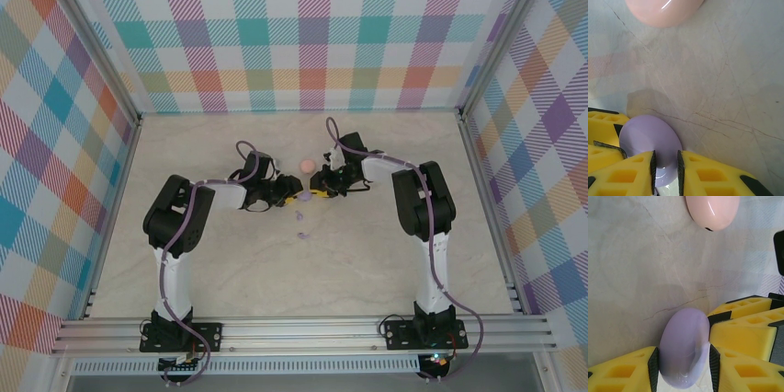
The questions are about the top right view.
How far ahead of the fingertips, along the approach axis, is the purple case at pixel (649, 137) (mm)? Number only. 11
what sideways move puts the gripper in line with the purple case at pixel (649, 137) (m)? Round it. left by 0.01
